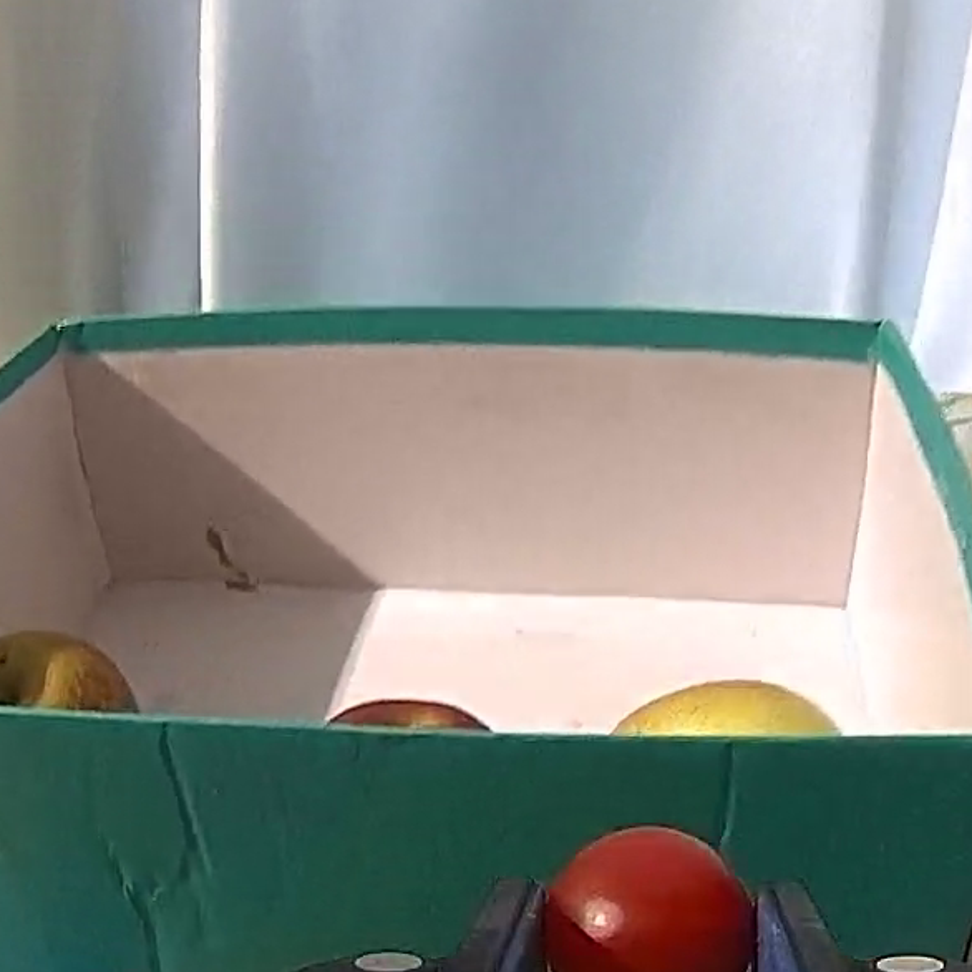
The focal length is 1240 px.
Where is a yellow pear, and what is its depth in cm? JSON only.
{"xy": [715, 697], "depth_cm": 30.6}
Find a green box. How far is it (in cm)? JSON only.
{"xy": [523, 518], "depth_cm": 42.1}
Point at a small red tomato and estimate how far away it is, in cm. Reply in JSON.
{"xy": [651, 929], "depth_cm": 13.1}
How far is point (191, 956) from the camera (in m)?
0.25
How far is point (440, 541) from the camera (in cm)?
42.7
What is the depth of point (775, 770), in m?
0.21
